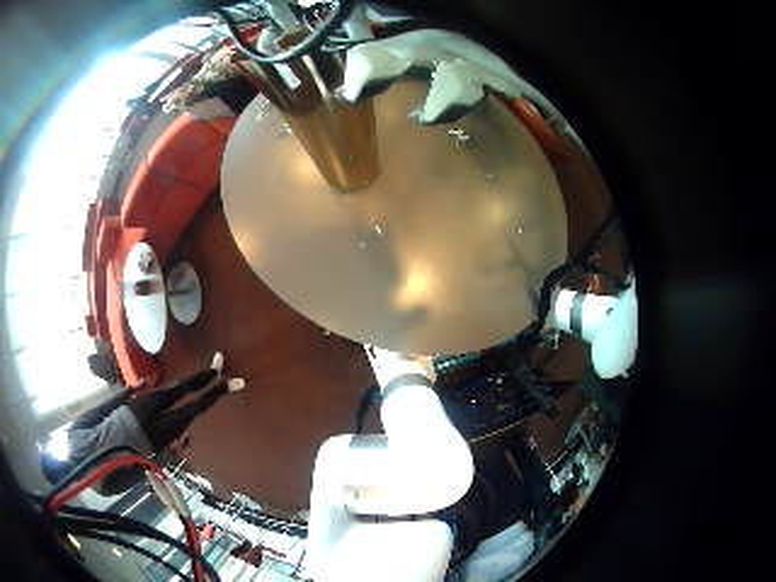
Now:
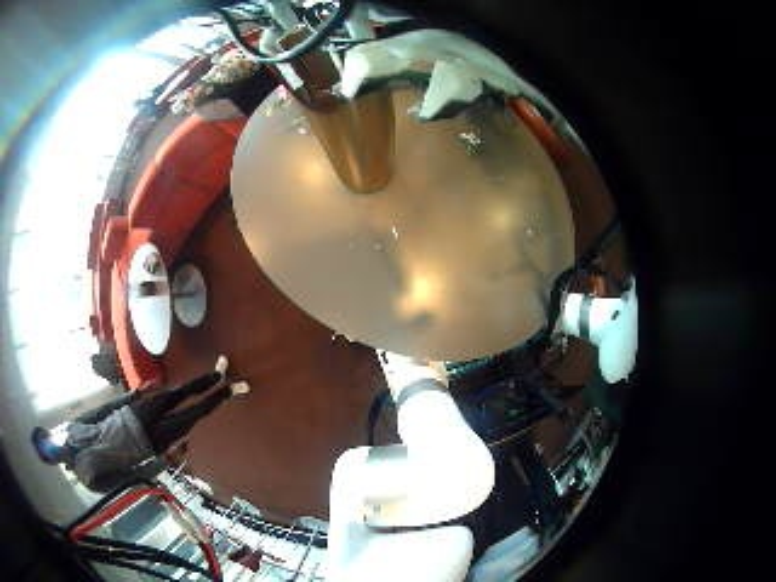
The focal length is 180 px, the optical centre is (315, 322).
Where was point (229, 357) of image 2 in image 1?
[224, 354]
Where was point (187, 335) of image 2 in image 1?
[184, 333]
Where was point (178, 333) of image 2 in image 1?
[174, 331]
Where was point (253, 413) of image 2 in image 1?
[250, 410]
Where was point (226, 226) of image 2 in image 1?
[218, 225]
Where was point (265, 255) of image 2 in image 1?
[253, 254]
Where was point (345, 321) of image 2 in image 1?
[332, 318]
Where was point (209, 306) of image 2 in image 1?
[204, 304]
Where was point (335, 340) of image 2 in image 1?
[329, 337]
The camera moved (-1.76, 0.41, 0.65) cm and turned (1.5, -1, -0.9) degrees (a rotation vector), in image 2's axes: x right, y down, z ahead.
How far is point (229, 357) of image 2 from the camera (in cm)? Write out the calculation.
In image 1: (224, 354)
Lens distortion: small
Corrected for the turn = (224, 354) rotated by (-1.5, 1, 0.9) degrees = (227, 357)
Disparity in x = 227 - 229 = -2 px, too small to triangulate
Estimated depth ≈ 149.5 cm
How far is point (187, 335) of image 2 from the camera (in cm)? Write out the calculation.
In image 1: (184, 333)
Lens distortion: too large to triangulate
Estimated depth ≈ 166.6 cm
